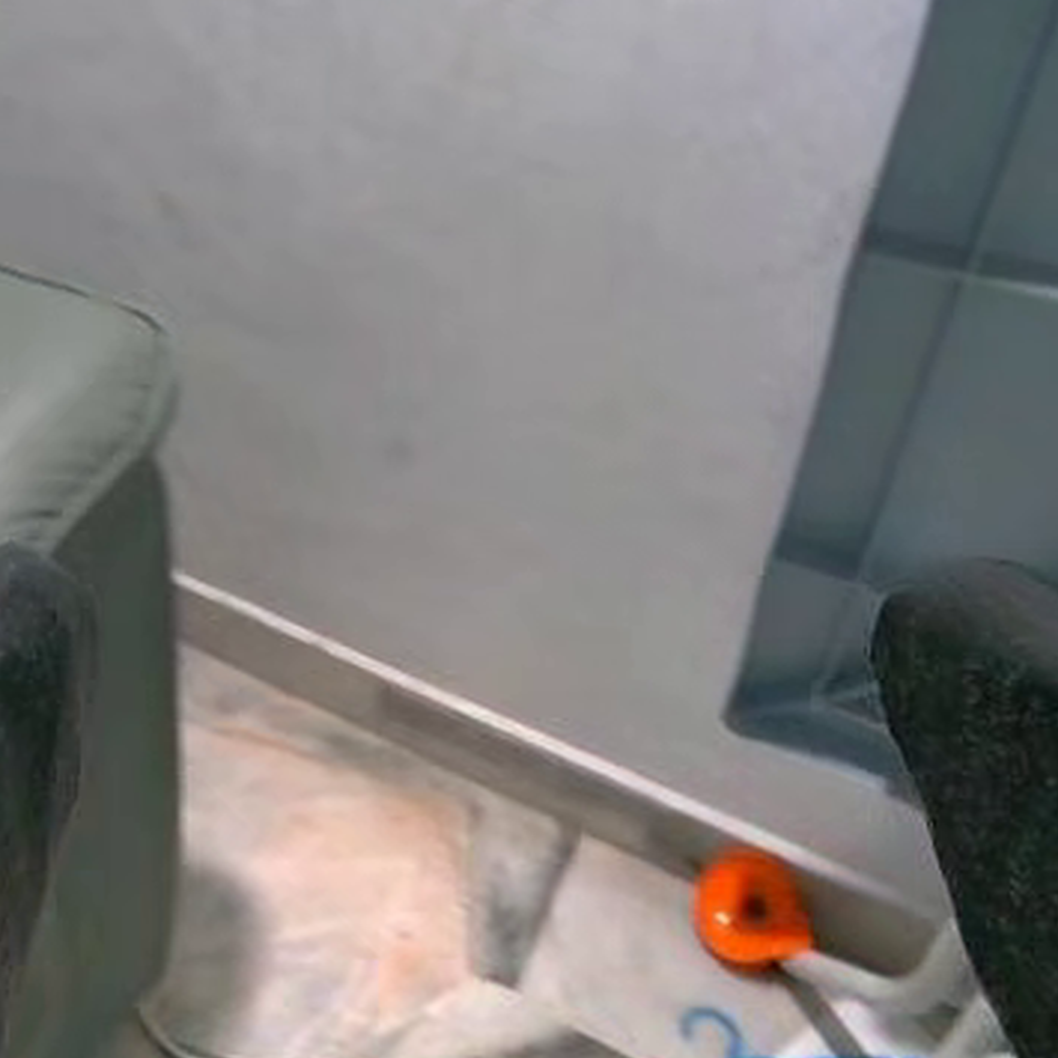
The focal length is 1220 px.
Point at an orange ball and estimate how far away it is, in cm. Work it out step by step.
Location: (749, 907)
Edges: (698, 933), (796, 888)
Apparent span = sqrt((796 - 698)**2 + (933 - 888)**2) = 108 px
Actual span ~ 8.6 cm
Distance = focal length * actual span / apparent span = 1220 * 8.6 / 108 = 97.1 cm
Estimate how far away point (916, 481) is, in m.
0.639
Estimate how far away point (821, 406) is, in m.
0.640
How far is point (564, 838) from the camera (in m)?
1.076
